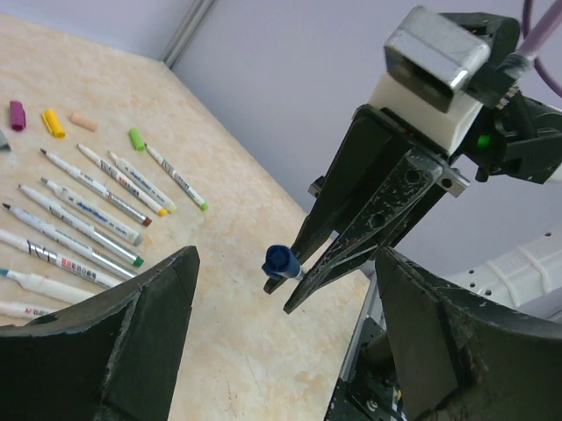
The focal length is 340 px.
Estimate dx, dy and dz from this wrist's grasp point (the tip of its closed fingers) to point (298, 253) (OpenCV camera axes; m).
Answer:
(0.007, 0.007, 0.066)

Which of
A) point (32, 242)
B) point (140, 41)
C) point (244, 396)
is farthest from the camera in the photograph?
point (140, 41)

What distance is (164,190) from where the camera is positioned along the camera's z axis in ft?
1.53

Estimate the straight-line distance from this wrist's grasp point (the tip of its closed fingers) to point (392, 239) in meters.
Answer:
0.12

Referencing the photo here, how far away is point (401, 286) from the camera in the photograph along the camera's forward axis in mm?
109

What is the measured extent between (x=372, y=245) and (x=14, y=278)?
26.6 cm

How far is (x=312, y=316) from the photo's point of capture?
0.50 m

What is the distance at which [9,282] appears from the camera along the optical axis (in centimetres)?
25.4

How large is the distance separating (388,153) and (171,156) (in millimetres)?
424

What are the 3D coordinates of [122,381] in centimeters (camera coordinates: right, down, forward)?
(-3.8, 4.0, 8.0)

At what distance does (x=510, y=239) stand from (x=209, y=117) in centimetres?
68.5

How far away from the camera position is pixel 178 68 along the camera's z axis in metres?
0.87

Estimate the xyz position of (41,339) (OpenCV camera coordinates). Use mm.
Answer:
(-39, 20, 54)

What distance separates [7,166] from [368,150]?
337 millimetres

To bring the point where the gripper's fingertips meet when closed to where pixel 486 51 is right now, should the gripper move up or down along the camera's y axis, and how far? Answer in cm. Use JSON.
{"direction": "up", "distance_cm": 8.9}

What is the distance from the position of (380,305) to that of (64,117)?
60.9cm

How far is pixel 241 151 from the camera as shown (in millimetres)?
756

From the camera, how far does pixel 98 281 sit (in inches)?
11.72

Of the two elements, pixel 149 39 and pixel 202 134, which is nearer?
pixel 202 134

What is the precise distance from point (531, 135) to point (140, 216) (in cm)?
37.9

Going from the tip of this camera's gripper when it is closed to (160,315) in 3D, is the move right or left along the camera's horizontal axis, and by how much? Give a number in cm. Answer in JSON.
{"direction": "left", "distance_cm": 3.8}

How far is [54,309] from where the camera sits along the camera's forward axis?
0.26m

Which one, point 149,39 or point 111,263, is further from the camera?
point 149,39

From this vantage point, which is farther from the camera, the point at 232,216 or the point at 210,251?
the point at 232,216

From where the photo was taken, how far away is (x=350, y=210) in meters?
0.22

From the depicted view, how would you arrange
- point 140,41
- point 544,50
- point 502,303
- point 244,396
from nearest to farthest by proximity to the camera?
point 244,396 → point 502,303 → point 544,50 → point 140,41

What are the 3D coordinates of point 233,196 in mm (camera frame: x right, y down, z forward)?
(-90, -24, 588)
